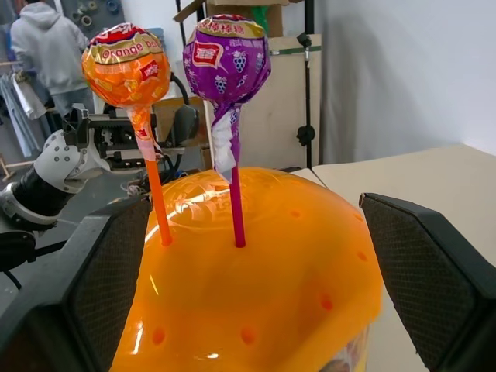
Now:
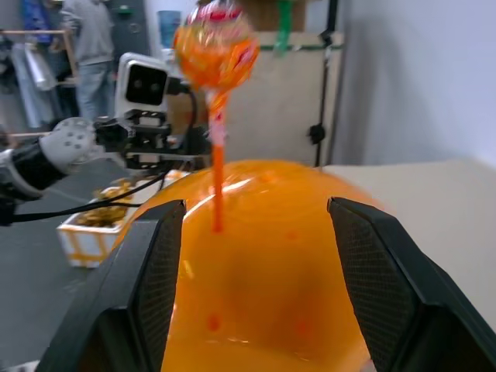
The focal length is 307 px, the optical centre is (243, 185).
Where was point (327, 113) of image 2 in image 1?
[313, 114]
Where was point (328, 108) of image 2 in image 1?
[314, 109]
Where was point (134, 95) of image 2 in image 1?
moved
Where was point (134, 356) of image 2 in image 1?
on the gripper
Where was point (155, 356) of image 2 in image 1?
on the gripper
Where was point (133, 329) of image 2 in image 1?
on the gripper
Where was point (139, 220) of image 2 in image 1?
on the gripper
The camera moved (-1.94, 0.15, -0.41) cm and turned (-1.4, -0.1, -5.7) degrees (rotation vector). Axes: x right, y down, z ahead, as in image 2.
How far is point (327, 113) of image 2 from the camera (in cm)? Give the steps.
Match in image 1: (313, 114)
Lens distortion: small
Corrected for the turn = (313, 114) rotated by (1.4, 0.1, 5.7) degrees = (321, 113)
Shift in x = 321 − 327 = -6 px, too small to triangulate
Estimated depth ≈ 106.6 cm
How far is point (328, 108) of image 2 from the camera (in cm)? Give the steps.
Match in image 1: (314, 109)
Lens distortion: small
Corrected for the turn = (314, 109) rotated by (1.4, 0.1, 5.7) degrees = (323, 108)
Shift in x = 323 − 328 = -5 px, too small to triangulate
Estimated depth ≈ 106.2 cm
